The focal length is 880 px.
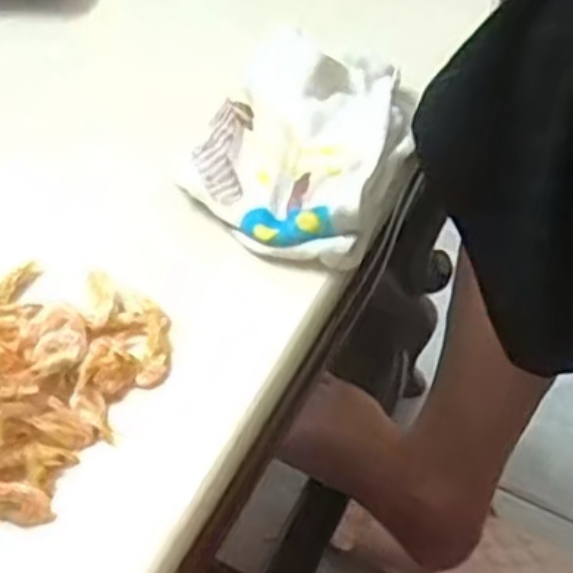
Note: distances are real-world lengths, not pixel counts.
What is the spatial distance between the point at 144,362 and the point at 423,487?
30.5 centimetres

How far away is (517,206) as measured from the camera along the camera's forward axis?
0.41m

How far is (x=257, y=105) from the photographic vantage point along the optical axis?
453 millimetres

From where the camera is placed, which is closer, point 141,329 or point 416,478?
point 141,329

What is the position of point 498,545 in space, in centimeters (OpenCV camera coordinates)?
(18.9, 23.1, 79.0)

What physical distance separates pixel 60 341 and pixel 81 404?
28 millimetres

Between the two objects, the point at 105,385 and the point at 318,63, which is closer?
the point at 105,385

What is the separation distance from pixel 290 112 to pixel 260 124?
17mm

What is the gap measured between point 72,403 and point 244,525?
1.686 feet

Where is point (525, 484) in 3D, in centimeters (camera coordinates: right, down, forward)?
(22.5, 18.6, 83.4)

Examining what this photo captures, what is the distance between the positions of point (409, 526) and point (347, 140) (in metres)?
0.34

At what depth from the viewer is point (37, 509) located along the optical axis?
33.5 cm

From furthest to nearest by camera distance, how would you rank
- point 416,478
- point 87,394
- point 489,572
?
point 489,572 > point 416,478 > point 87,394

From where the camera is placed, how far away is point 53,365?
36.2cm

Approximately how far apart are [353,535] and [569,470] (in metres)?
0.22

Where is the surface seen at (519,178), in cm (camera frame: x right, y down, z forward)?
(10.7, -5.0, 40.3)

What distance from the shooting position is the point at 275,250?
403 mm

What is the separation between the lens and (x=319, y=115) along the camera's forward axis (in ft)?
1.43

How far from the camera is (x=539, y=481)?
0.84 m

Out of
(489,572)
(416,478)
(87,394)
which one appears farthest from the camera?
(489,572)

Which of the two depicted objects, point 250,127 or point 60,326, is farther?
point 250,127

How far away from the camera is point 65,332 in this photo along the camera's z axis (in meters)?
0.37

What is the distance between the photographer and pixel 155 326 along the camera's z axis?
0.38 m
